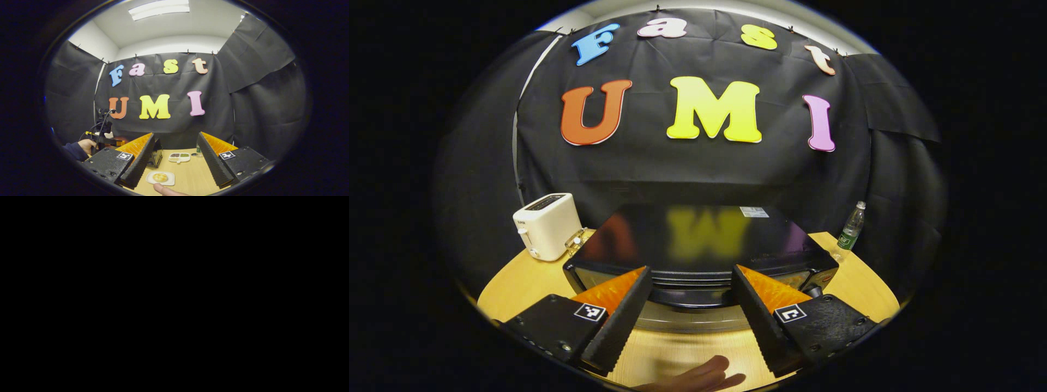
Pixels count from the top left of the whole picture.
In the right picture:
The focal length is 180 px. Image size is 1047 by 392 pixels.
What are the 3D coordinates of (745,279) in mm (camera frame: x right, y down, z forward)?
(36, 65, 110)

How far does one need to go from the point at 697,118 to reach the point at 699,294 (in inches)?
20.69

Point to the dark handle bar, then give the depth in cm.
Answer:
(690,296), 12.5 cm

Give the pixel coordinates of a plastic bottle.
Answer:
(850, 228)

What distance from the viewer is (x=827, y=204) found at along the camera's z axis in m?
0.598

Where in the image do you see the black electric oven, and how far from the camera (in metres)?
[698,234], 0.201 metres

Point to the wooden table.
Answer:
(529, 276)

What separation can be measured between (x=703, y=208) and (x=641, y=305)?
19.7cm

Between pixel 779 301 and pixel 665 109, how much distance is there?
0.581m

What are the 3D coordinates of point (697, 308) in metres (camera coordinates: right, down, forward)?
(0.002, 0.098, 0.115)

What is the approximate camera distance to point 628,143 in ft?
1.630

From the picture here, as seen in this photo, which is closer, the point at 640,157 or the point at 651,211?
the point at 651,211

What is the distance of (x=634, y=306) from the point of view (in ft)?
0.297

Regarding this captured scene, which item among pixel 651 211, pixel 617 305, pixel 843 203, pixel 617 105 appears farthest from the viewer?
pixel 843 203

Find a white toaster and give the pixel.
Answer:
[545,225]

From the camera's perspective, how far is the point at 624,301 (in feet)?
0.273

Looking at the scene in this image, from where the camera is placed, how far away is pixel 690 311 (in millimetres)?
119

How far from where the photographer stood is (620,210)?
0.846ft

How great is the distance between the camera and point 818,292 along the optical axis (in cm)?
13.3

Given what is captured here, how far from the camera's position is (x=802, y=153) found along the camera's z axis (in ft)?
1.730

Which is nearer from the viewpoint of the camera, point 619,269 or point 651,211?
point 619,269

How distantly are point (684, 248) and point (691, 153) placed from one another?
1.343 ft
